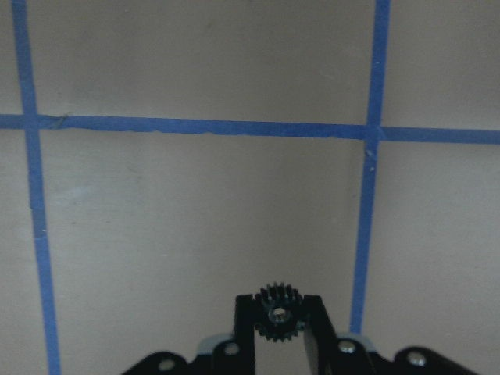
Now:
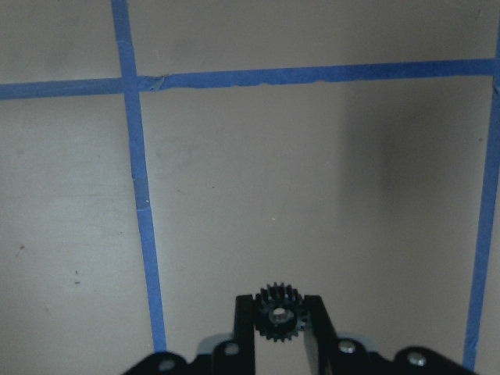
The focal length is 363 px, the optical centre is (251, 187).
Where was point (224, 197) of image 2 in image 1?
[118, 231]
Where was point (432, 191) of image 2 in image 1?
[310, 238]
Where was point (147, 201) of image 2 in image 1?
[44, 230]
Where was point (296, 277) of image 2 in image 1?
[185, 310]
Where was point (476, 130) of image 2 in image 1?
[350, 187]
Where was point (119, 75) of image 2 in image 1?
[21, 112]
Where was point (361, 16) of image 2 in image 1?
[246, 78]
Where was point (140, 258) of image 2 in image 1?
[36, 284]
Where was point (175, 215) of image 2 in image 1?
[70, 245]
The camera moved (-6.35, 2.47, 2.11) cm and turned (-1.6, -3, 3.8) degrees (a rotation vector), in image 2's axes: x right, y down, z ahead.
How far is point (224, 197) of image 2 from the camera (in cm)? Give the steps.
Match in image 1: (118, 231)
Lens distortion: small
Corrected for the turn = (118, 231) rotated by (1.6, 3, -3.8) degrees = (142, 228)
Shift in x = 142 - 224 = -82 px
Pixels from centre = 142 - 251 = -109 px
Depth = (focal length · move right - pixels from centre · move ahead) / shift = (363 · (-6.35) - (-109) · 2.11) / (-82) = (-2305.05 - (-229.99)) / (-82) = -2075.06 / (-82) = 25.3 cm
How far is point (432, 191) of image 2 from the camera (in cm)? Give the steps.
Match in image 1: (310, 238)
Lens distortion: small
Corrected for the turn = (310, 238) rotated by (1.6, 3, -3.8) degrees = (332, 223)
Shift in x = 332 - 432 = -100 px
Pixels from centre = 332 - 251 = 81 px
Depth = (focal length · move right - pixels from centre · move ahead) / shift = (363 · (-6.35) - 81 · 2.11) / (-100) = (-2305.05 - 170.91) / (-100) = -2475.96 / (-100) = 24.8 cm
